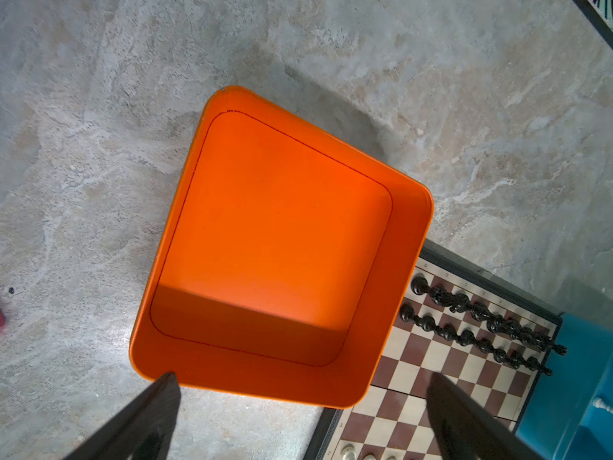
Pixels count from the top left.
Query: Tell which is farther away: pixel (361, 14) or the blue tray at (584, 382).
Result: blue tray at (584, 382)
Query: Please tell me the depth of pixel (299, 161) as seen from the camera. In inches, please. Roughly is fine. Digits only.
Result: 9
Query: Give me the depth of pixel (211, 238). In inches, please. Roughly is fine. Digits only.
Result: 8
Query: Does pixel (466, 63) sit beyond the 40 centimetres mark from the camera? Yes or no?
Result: no
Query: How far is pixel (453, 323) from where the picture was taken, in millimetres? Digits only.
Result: 292
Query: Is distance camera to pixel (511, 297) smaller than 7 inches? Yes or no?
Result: no
